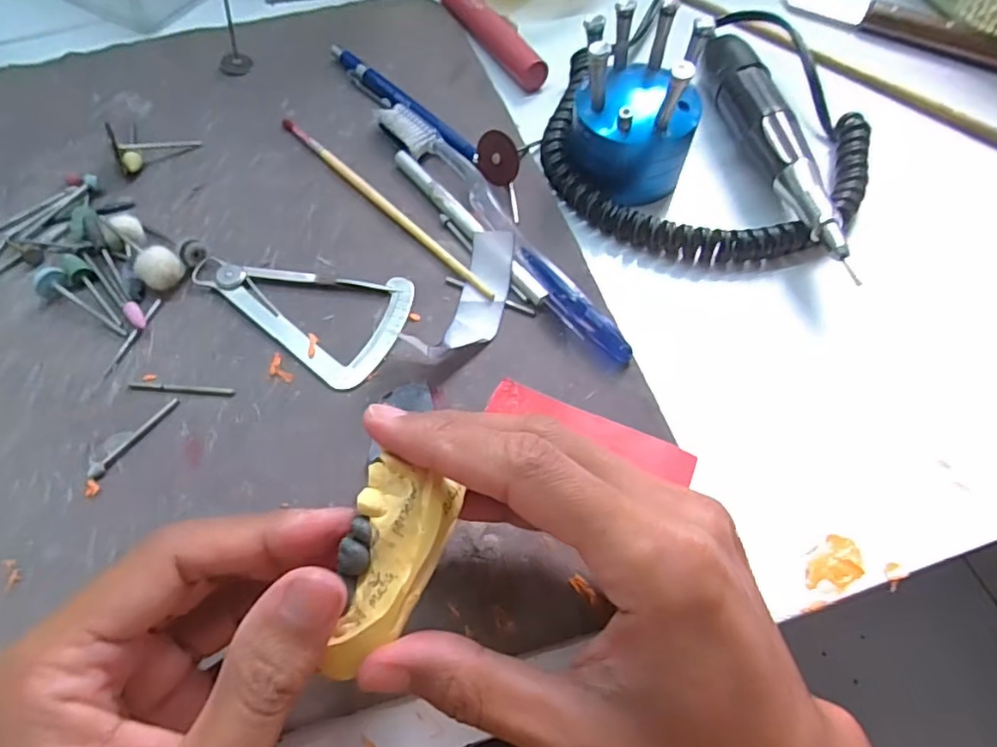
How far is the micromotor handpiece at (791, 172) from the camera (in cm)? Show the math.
Opposite edges: (708, 39), (860, 280)
Real span parallel to the image plane ≈ 14.0 cm
Span in pixels = √((860 − 708)² + (280 − 39)²) = 285 px
Focal length ≈ 610 px
Distance = focal length × real span / span in pixels = 610 × 14.0 / 285 = 30.0 cm
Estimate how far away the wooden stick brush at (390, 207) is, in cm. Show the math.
Opposite edges: (283, 119), (492, 297)
Real span parallel to the image plane ≈ 13.5 cm
Span in pixels = √((492 − 283)² + (297 − 119)²) = 275 px
Distance = focal length × real span / span in pixels = 610 × 13.5 / 275 = 29.9 cm
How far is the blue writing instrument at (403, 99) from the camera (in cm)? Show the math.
Opposite edges: (330, 51), (475, 160)
Real span parallel to the image plane ≈ 9.8 cm
Span in pixels = √((475 − 330)² + (160 − 51)²) = 181 px
Distance = focal length × real span / span in pixels = 610 × 9.8 / 181 = 33.0 cm
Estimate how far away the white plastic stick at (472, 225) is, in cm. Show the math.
Opposite edges: (395, 154), (542, 302)
Real span parallel to the image plane ≈ 9.9 cm
Span in pixels = √((542 − 395)² + (302 − 154)²) = 209 px
Distance = focal length × real span / span in pixels = 610 × 9.9 / 209 = 28.9 cm
